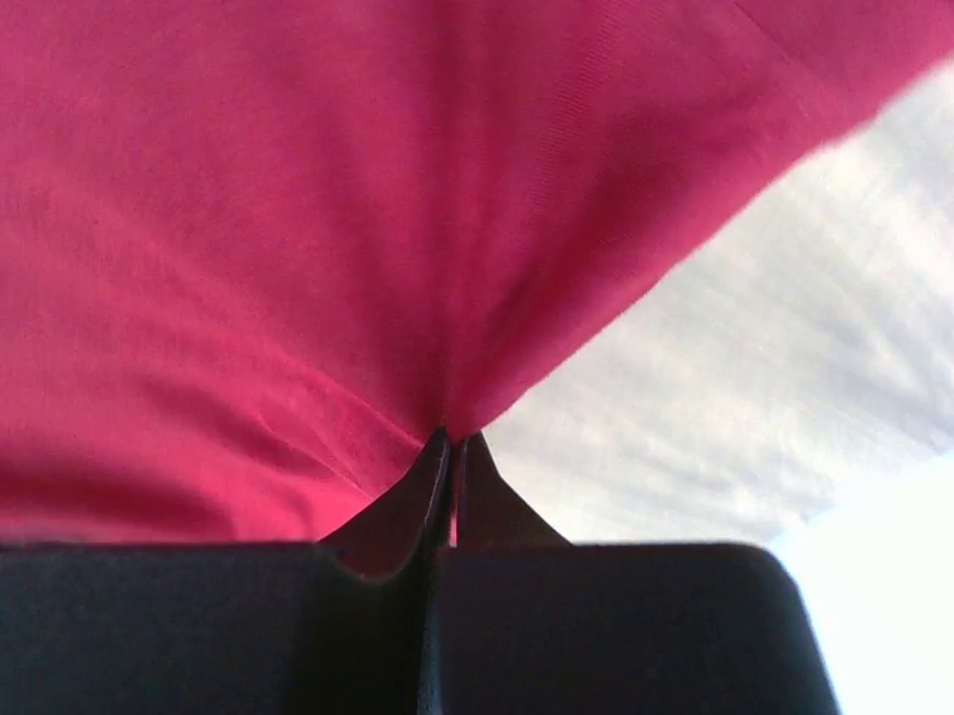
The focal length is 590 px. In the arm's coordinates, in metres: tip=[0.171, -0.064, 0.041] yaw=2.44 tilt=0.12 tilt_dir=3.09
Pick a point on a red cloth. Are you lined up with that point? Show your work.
Red cloth: at (309, 230)
Spot straight below the gripper: (454, 405)
Error right in the image: about -0.030 m
Error up in the image: about 0.048 m
Image right, in the arm's axes = (cos(yaw), sin(yaw)) = (cos(2.44), sin(2.44)) = (-0.764, 0.645)
Image up, in the arm's axes = (-sin(yaw), cos(yaw)) = (-0.645, -0.764)
Move = error right * image right + error up * image up = -0.030 * (-0.764, 0.645) + 0.048 * (-0.645, -0.764) = (-0.008, -0.056) m
Goal = tip + move = (0.171, -0.064) + (-0.008, -0.056) = (0.163, -0.120) m
Distance to move = sqrt((-0.008)^2 + (-0.056)^2) = 0.057 m
Lined up (within 0.02 m)? 0.057 >= 0.02, so no
